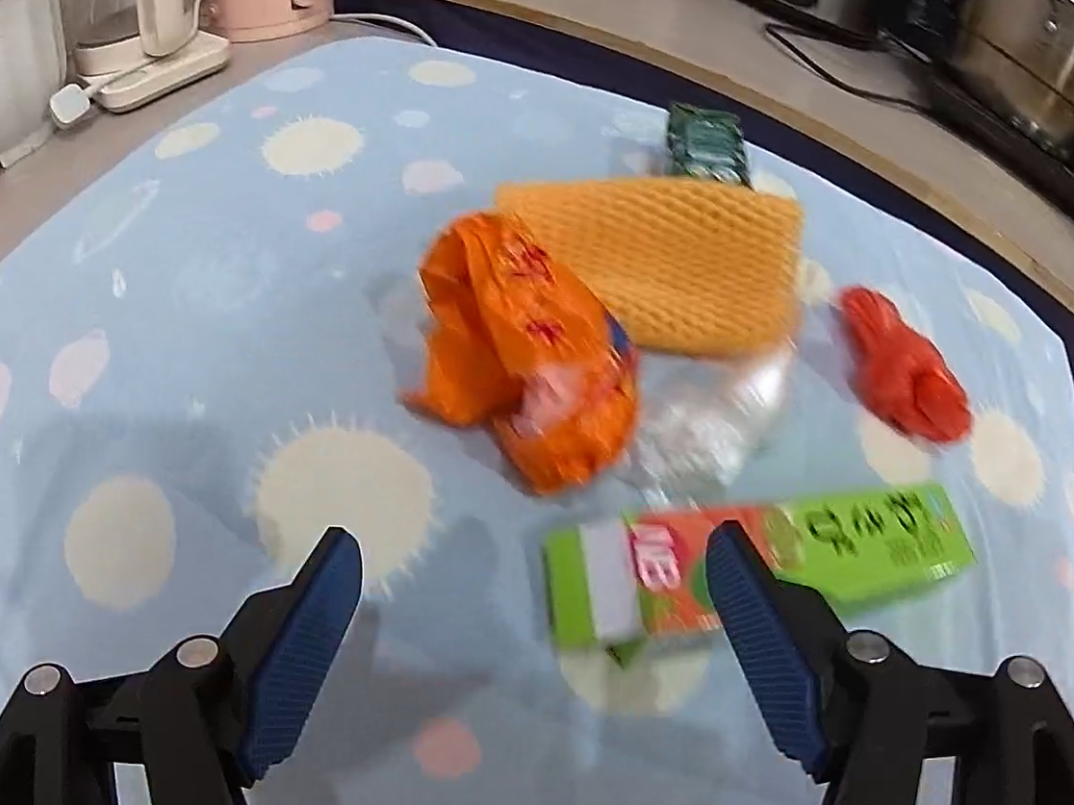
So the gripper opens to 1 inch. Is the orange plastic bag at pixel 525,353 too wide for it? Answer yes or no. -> yes
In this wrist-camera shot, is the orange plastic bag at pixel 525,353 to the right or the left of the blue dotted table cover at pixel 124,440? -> right
